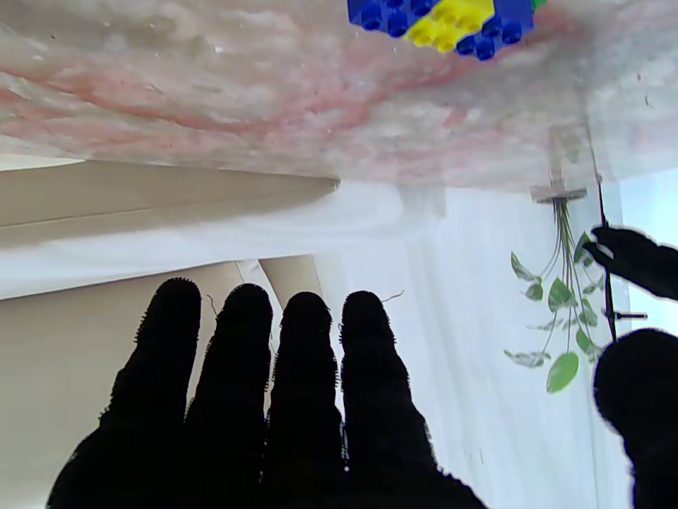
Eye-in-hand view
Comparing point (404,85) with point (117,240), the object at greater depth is point (117,240).
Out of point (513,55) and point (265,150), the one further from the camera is point (265,150).
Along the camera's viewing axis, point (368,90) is 33.2 cm out.
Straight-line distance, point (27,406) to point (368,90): 45.1 cm.
